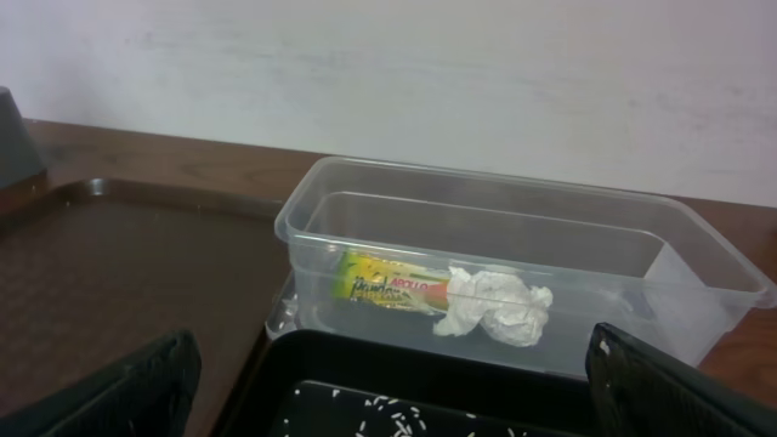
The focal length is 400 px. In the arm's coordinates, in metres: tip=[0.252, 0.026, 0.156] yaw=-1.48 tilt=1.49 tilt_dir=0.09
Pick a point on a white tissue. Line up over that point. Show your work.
White tissue: at (492, 301)
Spot straight below the gripper: below the picture
Offset right in the picture ≈ 0.076 m
Offset up in the picture ≈ 0.135 m
Picture right, in the arm's axes = (cos(yaw), sin(yaw)) = (cos(-1.48), sin(-1.48)) = (0.091, -0.996)
Picture up, in the arm's axes = (-sin(yaw), cos(yaw)) = (0.996, 0.091)
Move = offset right × picture right + offset up × picture up = 0.076 × (0.091, -0.996) + 0.135 × (0.996, 0.091) = (0.141, -0.063) m
Goal = tip + move = (0.252, 0.026) + (0.141, -0.063) = (0.393, -0.037) m
Distance to move = √(0.141² + (-0.063)²) = 0.154 m
Lined up to begin with (within 0.02 m)? 0.154 ≥ 0.02, so no
